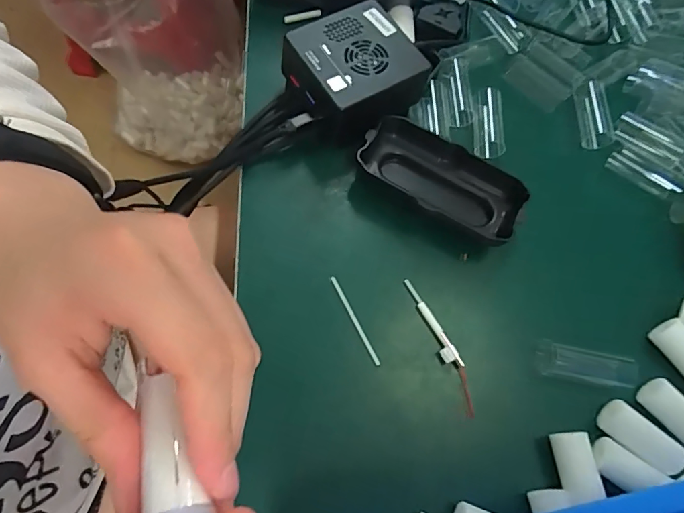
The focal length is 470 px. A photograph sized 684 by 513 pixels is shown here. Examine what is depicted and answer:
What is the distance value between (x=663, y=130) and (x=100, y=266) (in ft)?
1.320

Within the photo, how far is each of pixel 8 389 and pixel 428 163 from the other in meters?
0.304

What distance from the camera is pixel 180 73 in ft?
3.563

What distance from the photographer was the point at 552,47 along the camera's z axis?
0.379 meters

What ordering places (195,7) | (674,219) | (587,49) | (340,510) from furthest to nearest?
1. (195,7)
2. (587,49)
3. (674,219)
4. (340,510)

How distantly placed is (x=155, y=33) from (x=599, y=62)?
2.942ft

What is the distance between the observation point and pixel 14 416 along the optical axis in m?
0.284

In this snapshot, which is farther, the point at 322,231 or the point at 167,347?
the point at 322,231

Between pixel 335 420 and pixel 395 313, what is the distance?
0.074 meters

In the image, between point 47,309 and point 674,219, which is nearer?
point 47,309

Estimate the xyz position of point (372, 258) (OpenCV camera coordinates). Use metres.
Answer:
(0.019, 0.001, 0.312)

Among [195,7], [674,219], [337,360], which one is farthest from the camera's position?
[195,7]

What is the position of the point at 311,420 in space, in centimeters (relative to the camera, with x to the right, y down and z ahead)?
(-1.8, 9.5, 27.6)

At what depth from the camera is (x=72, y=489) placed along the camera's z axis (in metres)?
0.342

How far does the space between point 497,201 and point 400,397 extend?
14.6 centimetres

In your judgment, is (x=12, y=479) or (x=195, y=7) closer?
(x=12, y=479)

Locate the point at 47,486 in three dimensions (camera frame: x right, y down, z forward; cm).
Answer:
(-20.7, 16.1, 32.6)

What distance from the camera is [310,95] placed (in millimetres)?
317

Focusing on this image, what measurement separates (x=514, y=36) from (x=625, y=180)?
141 millimetres

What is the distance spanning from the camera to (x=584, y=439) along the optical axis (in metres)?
0.270

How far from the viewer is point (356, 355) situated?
28.8cm

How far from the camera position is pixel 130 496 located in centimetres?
13.6

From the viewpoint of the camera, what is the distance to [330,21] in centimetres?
31.3
